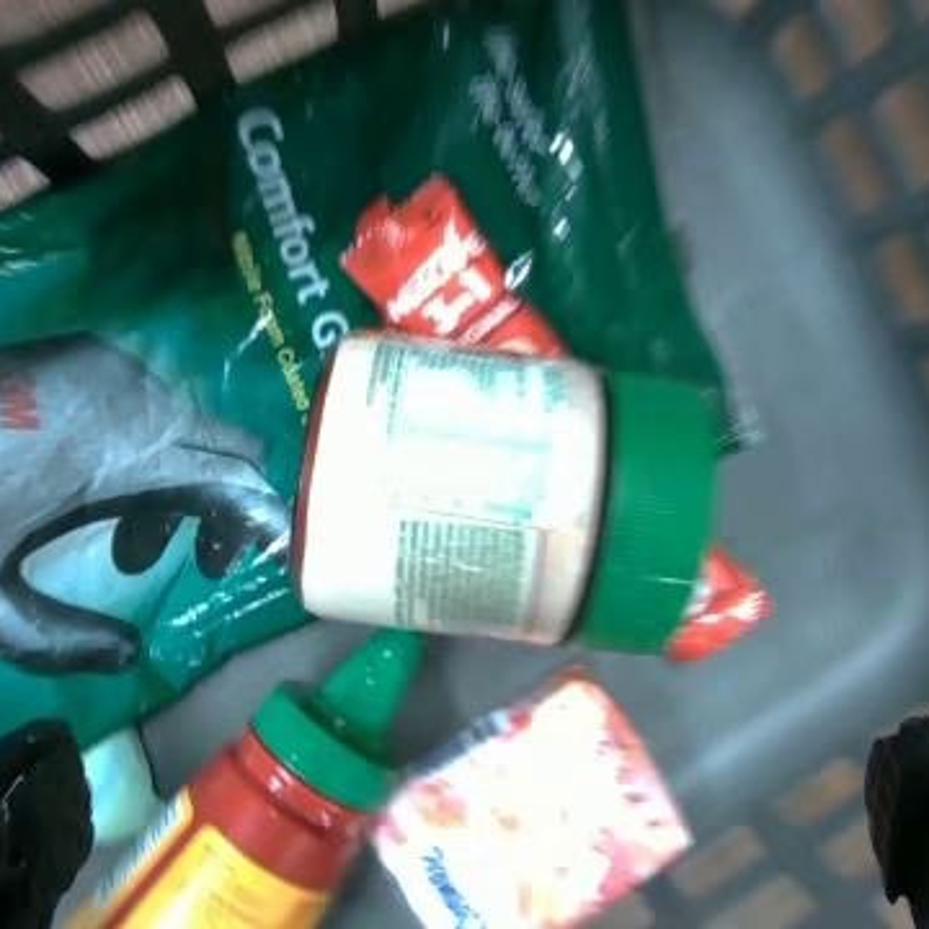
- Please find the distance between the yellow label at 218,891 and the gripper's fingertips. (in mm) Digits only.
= 131
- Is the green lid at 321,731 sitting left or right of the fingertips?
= left
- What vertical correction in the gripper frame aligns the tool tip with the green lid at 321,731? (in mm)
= down 73
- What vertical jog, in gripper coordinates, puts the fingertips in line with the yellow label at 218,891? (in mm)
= down 100
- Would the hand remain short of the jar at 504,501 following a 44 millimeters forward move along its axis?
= yes
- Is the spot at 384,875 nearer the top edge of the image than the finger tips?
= no
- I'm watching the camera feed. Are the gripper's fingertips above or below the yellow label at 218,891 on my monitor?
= above
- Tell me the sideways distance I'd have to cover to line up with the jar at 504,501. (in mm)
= right 3
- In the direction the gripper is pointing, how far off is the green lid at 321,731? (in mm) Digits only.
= 81
